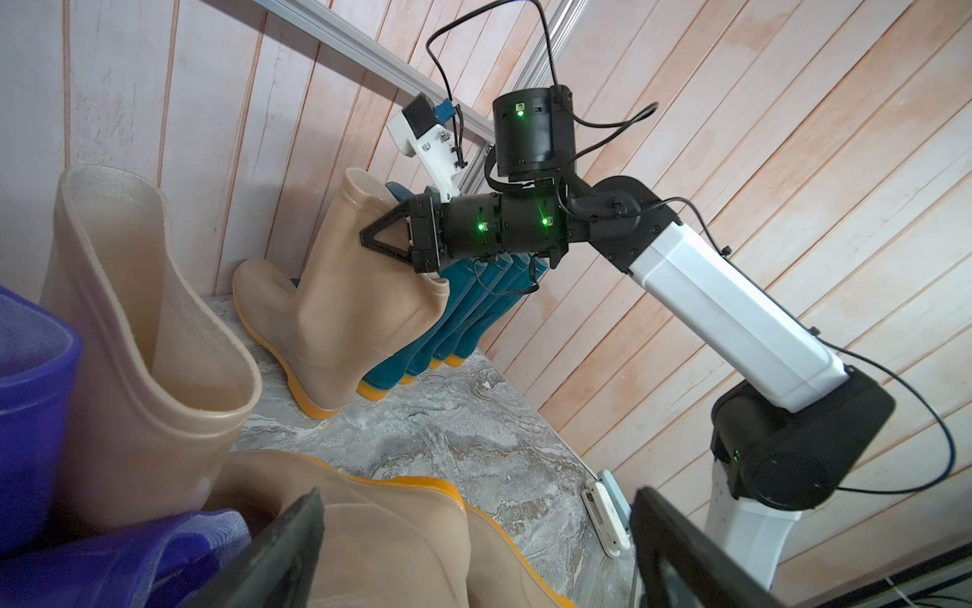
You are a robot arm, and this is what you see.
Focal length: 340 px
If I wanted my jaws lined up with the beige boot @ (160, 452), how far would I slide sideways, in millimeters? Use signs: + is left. +125
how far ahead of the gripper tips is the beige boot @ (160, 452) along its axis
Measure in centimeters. 3.3
